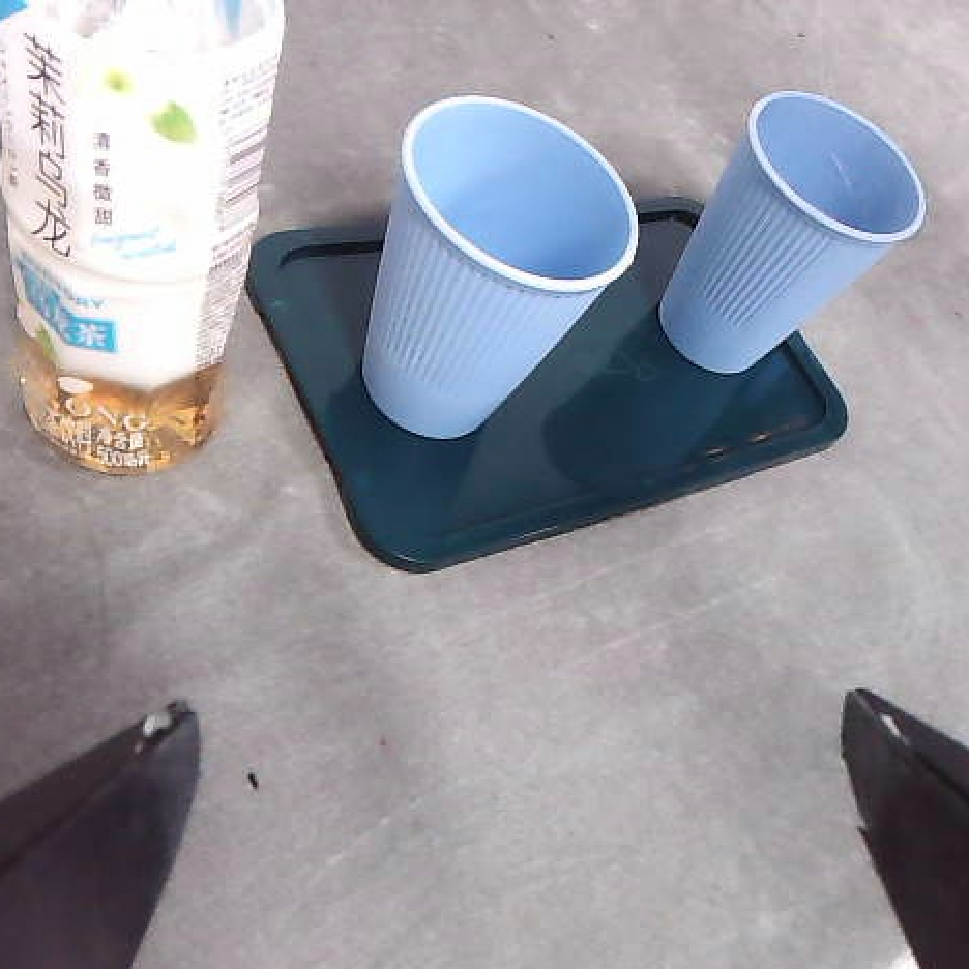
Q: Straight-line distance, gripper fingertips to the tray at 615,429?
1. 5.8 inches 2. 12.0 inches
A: 2.
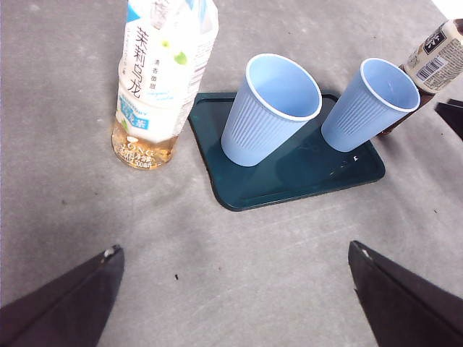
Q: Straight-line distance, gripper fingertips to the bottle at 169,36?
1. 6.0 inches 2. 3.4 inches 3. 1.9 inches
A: 1.
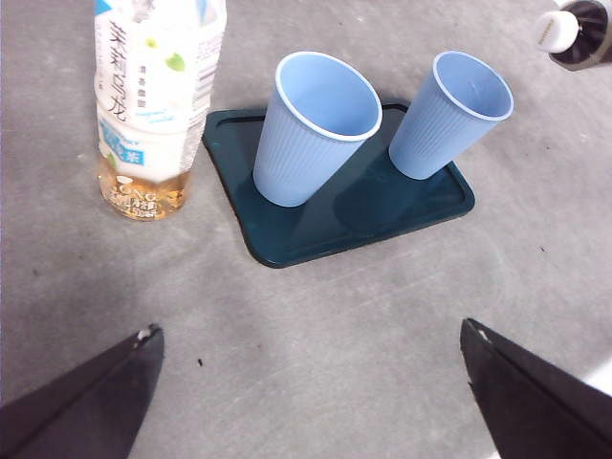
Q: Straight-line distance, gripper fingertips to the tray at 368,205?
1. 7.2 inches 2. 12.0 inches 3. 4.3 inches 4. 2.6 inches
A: 2.
